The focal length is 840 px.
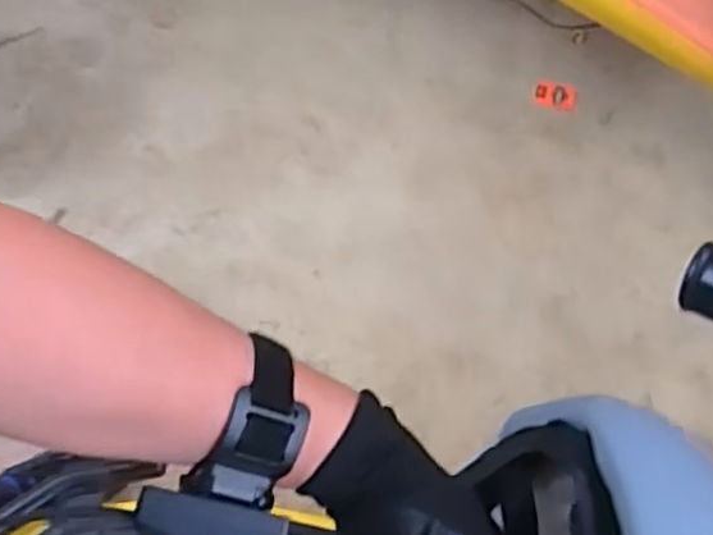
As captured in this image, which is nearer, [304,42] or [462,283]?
[462,283]

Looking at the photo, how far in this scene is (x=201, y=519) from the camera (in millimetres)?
380

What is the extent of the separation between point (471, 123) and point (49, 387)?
126.4 centimetres

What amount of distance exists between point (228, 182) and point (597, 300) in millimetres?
655

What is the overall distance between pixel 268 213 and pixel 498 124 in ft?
1.477

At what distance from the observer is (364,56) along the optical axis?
5.205ft

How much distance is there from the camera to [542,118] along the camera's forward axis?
1520 millimetres

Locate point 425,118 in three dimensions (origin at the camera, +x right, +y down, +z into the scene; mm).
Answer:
(127, -273, 1524)

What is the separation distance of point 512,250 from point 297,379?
3.392ft

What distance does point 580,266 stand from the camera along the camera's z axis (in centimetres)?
135.7

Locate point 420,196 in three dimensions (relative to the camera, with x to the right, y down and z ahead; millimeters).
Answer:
(112, -124, 1454)

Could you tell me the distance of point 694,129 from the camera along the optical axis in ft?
4.717

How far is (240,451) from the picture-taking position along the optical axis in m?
0.374

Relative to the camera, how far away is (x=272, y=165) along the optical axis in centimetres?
147.1

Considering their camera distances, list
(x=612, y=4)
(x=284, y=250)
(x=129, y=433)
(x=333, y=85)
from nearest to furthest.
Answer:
(x=129, y=433) → (x=612, y=4) → (x=284, y=250) → (x=333, y=85)

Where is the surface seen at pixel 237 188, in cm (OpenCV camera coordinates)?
(-20.5, -13.6, 145.4)

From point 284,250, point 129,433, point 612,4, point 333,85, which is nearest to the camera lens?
point 129,433

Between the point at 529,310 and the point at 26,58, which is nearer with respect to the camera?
the point at 529,310

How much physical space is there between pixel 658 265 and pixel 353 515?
109.4 cm

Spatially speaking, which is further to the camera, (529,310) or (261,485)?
(529,310)

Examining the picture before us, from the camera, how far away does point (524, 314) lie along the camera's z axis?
1.326 m

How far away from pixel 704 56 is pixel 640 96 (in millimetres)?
275

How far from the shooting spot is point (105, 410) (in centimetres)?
35.5
